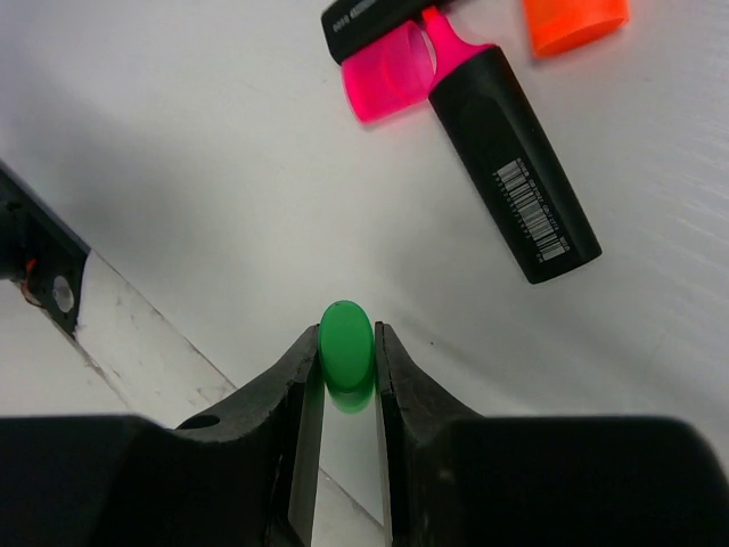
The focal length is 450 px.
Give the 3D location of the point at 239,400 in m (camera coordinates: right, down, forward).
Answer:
(-0.023, 0.023, 0.083)

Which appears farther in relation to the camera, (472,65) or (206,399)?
(206,399)

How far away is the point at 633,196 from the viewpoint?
13.4cm

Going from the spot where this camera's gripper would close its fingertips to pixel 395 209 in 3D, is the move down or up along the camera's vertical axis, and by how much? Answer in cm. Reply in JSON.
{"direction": "up", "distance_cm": 4.6}

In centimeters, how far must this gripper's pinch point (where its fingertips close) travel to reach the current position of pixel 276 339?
9.0

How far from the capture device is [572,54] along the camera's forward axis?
0.14 meters

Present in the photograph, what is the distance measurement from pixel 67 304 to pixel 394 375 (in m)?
0.35

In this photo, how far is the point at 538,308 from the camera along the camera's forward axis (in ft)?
0.51

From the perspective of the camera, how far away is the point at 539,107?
0.14 meters

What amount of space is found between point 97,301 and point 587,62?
34.2 centimetres

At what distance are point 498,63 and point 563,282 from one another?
0.07 m

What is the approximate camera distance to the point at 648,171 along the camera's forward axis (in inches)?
5.14

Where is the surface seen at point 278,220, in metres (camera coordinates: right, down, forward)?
(-0.042, -0.027, 0.217)

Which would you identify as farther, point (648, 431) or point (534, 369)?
point (534, 369)

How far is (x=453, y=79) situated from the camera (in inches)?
5.65

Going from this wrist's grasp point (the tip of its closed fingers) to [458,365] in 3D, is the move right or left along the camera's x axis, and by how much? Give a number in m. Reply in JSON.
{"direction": "right", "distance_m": 0.041}

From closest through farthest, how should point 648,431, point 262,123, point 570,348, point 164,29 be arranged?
point 648,431, point 570,348, point 262,123, point 164,29

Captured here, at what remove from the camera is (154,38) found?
25.3 centimetres

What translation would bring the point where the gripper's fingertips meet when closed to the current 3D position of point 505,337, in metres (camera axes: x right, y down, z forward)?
(0.055, 0.003, 0.013)

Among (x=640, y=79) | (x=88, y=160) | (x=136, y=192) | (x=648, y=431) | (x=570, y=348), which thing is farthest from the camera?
(x=88, y=160)

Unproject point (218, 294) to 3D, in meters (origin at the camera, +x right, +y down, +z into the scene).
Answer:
(-0.083, 0.010, 0.251)

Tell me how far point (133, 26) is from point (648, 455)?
32.1 cm

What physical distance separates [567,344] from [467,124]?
8.0cm

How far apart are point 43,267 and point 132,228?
0.447ft

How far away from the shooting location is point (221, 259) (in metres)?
0.24

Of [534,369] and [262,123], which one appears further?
[262,123]

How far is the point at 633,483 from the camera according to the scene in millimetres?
31
